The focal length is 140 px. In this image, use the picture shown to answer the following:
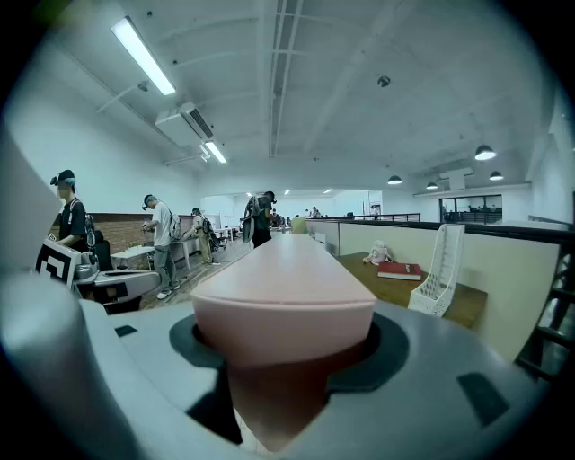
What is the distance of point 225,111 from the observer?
2.227 m

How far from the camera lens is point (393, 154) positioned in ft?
13.418

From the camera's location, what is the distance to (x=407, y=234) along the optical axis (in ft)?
2.362

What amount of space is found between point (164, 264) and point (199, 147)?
10.503ft

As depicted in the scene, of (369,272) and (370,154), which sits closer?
(369,272)

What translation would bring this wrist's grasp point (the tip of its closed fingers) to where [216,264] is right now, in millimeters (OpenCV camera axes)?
(-1874, 919, 3103)

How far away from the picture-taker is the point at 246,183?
4.689 meters

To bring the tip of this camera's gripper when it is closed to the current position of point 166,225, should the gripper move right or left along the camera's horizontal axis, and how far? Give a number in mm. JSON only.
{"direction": "left", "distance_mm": 2026}

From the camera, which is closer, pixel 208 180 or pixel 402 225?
pixel 402 225

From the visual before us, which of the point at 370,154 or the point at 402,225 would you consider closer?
the point at 402,225

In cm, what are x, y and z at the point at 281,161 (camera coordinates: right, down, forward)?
(-24.7, -242.0, 466.2)

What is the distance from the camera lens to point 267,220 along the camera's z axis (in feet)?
7.443

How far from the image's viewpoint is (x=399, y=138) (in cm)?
310.9

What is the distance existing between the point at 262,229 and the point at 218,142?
3110mm

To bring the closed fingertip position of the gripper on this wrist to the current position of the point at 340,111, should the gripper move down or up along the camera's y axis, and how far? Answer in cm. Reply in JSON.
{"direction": "up", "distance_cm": 282.4}

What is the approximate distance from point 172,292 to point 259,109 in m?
3.963

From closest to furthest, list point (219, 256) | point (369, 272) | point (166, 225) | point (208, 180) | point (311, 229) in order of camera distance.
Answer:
point (369, 272), point (166, 225), point (311, 229), point (219, 256), point (208, 180)

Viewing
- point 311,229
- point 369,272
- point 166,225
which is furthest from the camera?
point 311,229

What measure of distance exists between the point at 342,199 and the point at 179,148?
6616mm

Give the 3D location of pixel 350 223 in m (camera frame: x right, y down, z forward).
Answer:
(0.675, -0.043, 1.385)

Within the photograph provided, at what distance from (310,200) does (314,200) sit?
168mm

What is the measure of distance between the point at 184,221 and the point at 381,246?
4.951m

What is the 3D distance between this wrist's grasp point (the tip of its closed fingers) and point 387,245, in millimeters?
1102

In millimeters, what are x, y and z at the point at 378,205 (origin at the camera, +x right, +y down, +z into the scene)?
(4378, -1067, 5814)

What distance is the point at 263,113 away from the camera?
2.439 metres

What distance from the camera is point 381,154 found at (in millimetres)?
4268

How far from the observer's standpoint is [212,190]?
4.588 m
